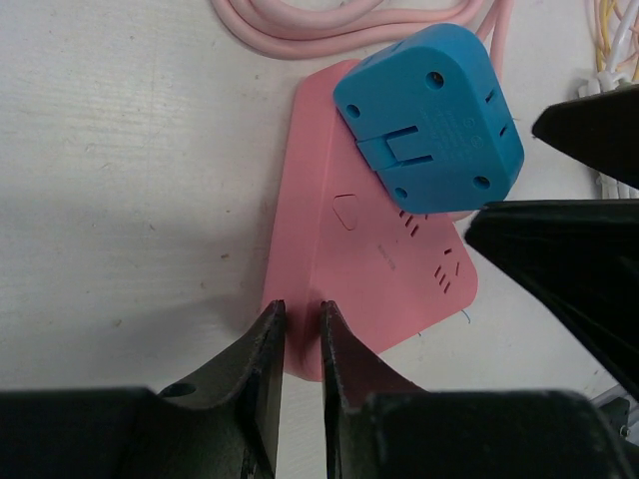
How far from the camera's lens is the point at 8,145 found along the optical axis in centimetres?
12.7

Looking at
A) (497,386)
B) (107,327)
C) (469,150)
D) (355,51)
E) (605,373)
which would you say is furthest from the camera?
(605,373)

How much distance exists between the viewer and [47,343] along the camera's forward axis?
0.461ft

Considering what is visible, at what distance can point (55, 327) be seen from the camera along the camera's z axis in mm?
141

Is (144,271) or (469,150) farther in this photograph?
(144,271)

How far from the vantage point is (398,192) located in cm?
16.7

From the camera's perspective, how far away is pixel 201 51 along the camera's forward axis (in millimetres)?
155

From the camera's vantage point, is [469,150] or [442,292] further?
[442,292]

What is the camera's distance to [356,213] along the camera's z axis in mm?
160

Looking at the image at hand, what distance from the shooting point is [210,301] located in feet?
0.563

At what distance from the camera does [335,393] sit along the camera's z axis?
0.072m

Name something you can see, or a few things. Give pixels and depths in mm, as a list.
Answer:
- pink socket (329, 264): 151 mm

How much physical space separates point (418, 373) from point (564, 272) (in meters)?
0.177

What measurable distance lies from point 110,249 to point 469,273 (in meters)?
0.182

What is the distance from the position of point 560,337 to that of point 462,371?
14.1 centimetres

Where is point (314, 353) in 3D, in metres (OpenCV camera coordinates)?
(-0.005, 0.042, 0.146)

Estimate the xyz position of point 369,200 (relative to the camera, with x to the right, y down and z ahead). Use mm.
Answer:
(19, -18, 165)

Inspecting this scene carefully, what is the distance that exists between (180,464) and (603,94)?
17.1 centimetres
